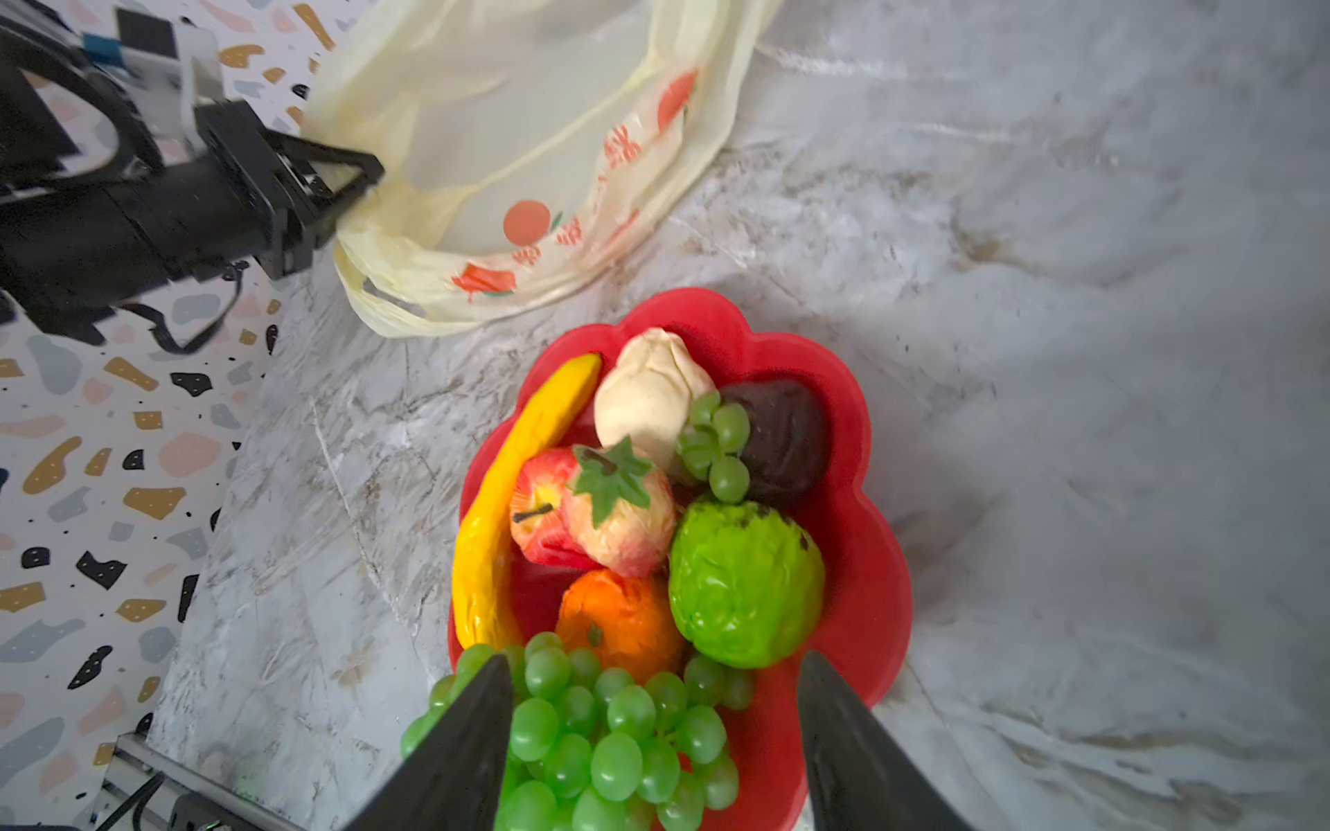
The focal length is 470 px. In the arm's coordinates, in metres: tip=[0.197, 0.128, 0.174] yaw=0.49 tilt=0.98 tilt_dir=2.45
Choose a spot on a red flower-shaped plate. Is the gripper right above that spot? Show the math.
Red flower-shaped plate: at (861, 636)
Going straight down, the gripper lands at: (822, 655)
Offset right in the image ≈ 0.023 m
Offset up in the image ≈ 0.008 m
Image right, in the arm's axes = (cos(yaw), sin(yaw)) = (cos(0.49), sin(0.49)) = (0.882, 0.471)
Image up, in the arm's axes = (-sin(yaw), cos(yaw)) = (-0.471, 0.882)
Move = offset right × image right + offset up × image up = 0.023 × (0.882, 0.471) + 0.008 × (-0.471, 0.882) = (0.017, 0.018) m
New position = tip + move = (0.197, 0.128) + (0.017, 0.018) = (0.214, 0.146) m
Distance to move = √(0.017² + 0.018²) = 0.025 m
Lined up (within 0.02 m)? 0.025 ≥ 0.02, so no
